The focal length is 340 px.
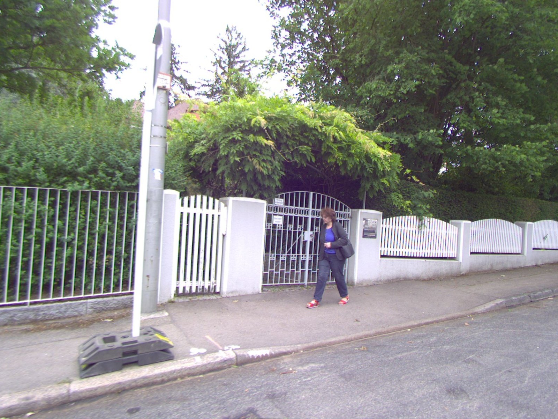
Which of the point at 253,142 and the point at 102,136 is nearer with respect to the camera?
the point at 102,136

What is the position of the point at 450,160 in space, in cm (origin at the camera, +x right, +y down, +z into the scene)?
(461, -127, 940)

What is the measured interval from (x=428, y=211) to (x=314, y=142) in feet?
14.5

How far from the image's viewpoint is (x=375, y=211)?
7465mm

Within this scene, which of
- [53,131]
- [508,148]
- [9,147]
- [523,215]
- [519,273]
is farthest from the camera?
[523,215]

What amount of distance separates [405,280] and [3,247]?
7.33 m

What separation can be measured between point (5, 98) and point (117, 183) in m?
1.73

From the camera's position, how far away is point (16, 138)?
4.35 m

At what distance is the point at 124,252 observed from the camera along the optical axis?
5216mm

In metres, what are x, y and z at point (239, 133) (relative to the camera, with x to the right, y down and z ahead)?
(-0.60, -1.12, 5.25)

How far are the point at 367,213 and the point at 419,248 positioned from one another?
6.64ft

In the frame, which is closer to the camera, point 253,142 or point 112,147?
point 112,147

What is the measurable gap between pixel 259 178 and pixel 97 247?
2.69 meters

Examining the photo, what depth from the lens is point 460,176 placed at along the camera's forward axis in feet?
41.4

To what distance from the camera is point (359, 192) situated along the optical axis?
733cm

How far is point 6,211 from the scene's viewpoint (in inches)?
166

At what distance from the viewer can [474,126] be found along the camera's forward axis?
325 inches

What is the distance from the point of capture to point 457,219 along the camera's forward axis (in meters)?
9.21

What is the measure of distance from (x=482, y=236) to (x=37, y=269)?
34.8 ft

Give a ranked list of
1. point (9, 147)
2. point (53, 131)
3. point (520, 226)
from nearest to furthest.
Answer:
point (9, 147)
point (53, 131)
point (520, 226)

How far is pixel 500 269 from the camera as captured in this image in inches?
381

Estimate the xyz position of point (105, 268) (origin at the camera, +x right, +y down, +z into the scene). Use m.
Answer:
(-2.66, 0.87, 5.17)
